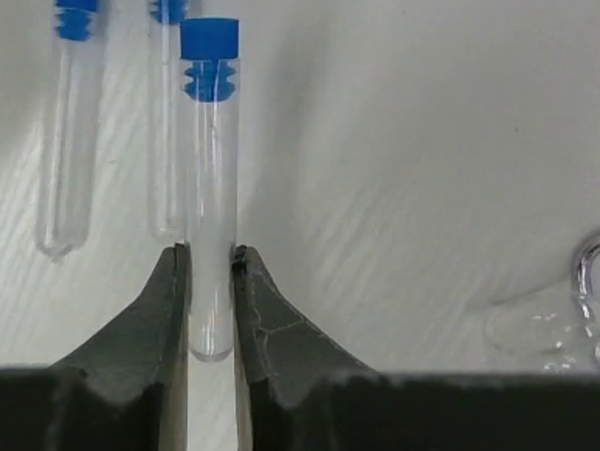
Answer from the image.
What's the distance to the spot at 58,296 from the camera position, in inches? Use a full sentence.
The range from the camera to the spot at 58,296 is 7.5in.
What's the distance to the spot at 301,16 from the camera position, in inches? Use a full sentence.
The range from the camera to the spot at 301,16 is 7.2in.
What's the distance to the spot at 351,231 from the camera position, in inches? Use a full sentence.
The range from the camera to the spot at 351,231 is 7.6in.
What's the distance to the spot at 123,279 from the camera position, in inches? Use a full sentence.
The range from the camera to the spot at 123,279 is 7.5in.
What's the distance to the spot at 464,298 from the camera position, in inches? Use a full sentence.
The range from the camera to the spot at 464,298 is 7.9in.
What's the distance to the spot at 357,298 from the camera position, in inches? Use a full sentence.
The range from the camera to the spot at 357,298 is 7.8in.
